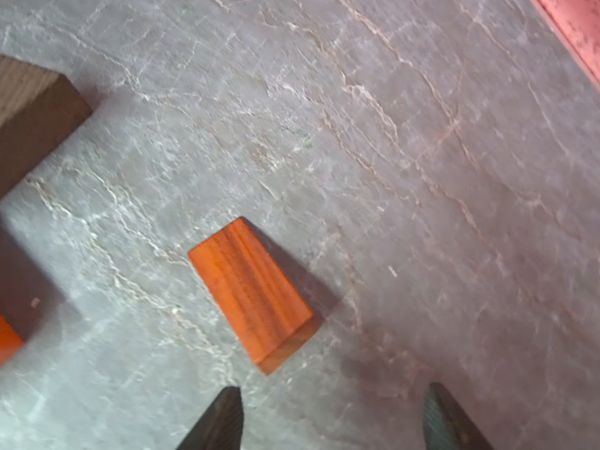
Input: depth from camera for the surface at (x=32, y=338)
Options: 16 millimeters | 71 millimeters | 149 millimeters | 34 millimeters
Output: 149 millimeters
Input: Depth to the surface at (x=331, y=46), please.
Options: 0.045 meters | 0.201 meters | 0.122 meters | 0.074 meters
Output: 0.201 meters
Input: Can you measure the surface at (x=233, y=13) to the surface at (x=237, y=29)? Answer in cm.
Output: 0.9 centimeters.
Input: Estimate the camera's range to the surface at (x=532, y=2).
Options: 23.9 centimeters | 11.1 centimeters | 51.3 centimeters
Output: 23.9 centimeters
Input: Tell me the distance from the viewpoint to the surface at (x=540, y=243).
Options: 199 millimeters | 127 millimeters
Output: 199 millimeters
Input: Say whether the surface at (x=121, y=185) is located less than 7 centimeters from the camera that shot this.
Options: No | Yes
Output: No
